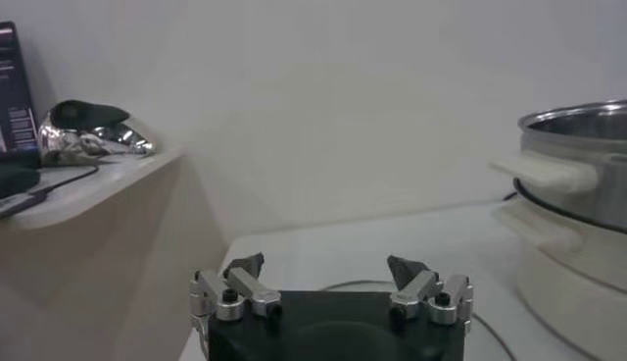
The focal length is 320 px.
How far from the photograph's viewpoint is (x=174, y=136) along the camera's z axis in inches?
25.22

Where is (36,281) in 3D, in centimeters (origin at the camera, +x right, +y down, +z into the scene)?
(-63.3, 22.5, 72.6)

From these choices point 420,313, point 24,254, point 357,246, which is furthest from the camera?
point 24,254

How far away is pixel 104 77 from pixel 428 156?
65.0 cm

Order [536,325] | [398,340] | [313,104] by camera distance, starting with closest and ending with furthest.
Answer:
[398,340]
[536,325]
[313,104]

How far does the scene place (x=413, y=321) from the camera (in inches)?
5.69

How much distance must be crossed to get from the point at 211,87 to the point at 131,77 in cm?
15.0

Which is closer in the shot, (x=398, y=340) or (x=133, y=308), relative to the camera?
(x=398, y=340)

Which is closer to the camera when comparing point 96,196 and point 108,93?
point 96,196

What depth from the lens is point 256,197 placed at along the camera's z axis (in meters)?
0.681

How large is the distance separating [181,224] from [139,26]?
0.391 meters

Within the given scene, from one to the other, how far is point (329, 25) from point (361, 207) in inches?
14.27

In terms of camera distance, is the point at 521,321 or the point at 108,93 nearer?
the point at 521,321

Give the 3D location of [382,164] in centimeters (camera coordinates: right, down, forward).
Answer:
(13.8, -3.6, 66.2)

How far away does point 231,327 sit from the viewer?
0.139 m

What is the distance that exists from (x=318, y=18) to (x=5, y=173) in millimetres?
519

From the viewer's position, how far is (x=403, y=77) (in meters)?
0.612

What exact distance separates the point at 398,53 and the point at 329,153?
0.228 m

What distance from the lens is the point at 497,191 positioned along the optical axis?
2.225ft

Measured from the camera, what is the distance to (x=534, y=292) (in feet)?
1.208

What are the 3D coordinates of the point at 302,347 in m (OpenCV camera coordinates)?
(-0.005, 0.064, 0.125)

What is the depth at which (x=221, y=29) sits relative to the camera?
1.917 feet

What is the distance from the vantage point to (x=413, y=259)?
522 millimetres
